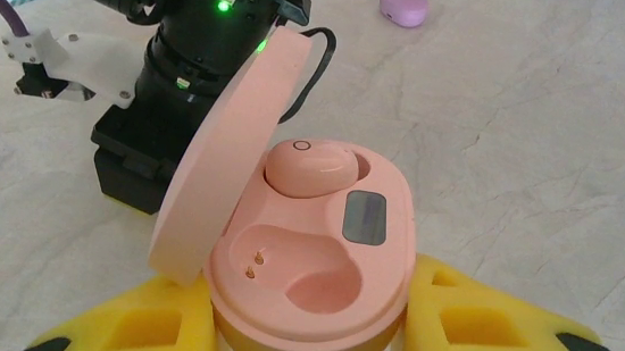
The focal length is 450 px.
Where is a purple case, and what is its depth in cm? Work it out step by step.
Position in the image: (406, 5)
Edge pixels: (380, 6), (427, 6)
Apparent size = 427 − 380 = 47 px
True size ≈ 5.2 cm
Depth = focal length × true size / apparent size = 450 × 5.2 / 47 = 49.8 cm
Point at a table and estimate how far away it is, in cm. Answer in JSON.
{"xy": [541, 139], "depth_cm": 39.0}
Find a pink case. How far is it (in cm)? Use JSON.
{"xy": [314, 299], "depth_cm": 7.9}
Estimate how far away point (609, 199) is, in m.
0.35
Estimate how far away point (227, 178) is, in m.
0.07
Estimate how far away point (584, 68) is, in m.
0.45
